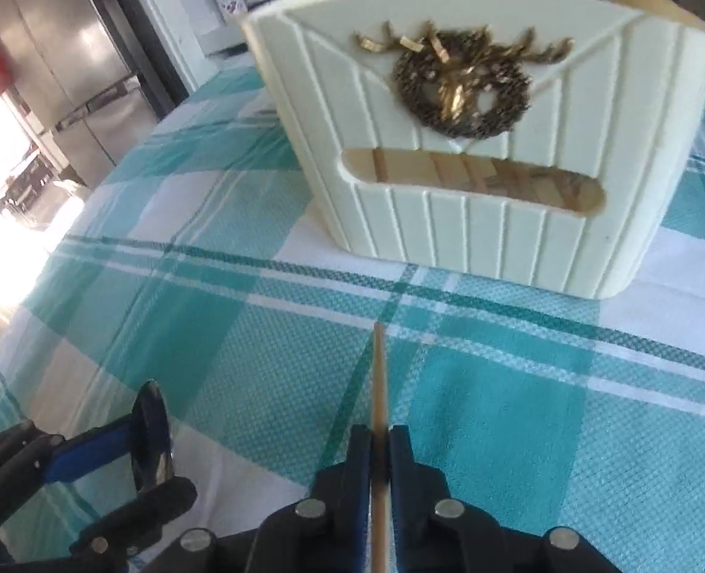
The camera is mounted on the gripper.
Operator: camera to the surface at column 345, row 326 distance pls
[mm] Write numbers in words.
Robot: one hundred sixty-four millimetres
Operator: camera to the single wooden chopstick at column 380, row 402 distance pls
[mm] Write numbers in words.
Robot: one hundred twenty-three millimetres
Operator: camera to the cream ribbed utensil holder at column 480, row 161 distance pls
[mm] Write numbers in words.
Robot: one hundred eleven millimetres
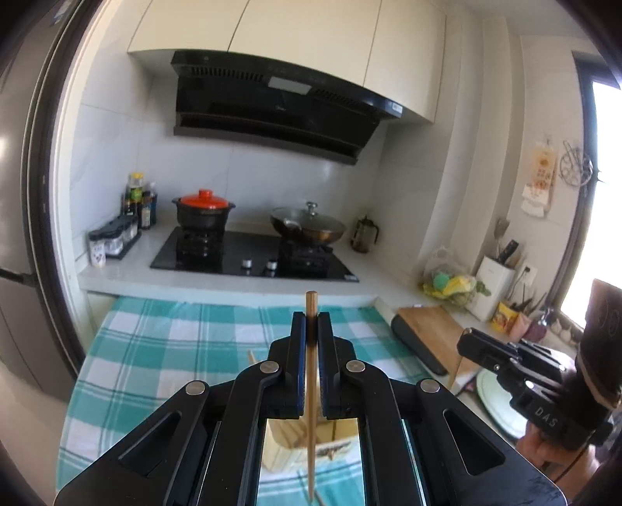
Operator: camera to the teal checked tablecloth at column 156, row 350 distance pls
[mm] Write numbers in words.
Robot: four hundred forty millimetres
Operator: camera to the wok at column 307, row 228 distance pls
[mm] Write numbers in words.
Robot: eight hundred forty-two millimetres
Operator: camera to the red-lidded pot at column 203, row 212 distance pls
[mm] Write numbers in words.
Robot: seven hundred sixty-five millimetres
